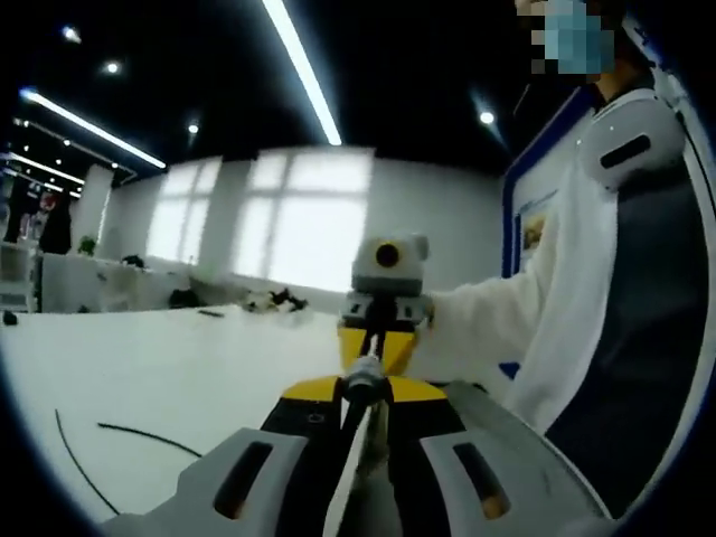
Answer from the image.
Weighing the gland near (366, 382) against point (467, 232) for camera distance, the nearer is the gland near (366, 382).
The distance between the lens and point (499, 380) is 6.2 feet.
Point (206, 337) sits 2.7 feet from the camera.
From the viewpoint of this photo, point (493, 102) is 5.6 feet away.
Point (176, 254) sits 9.2 feet from the camera.
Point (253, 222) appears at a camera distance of 8.9 feet.
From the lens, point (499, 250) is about 8.0 feet away.
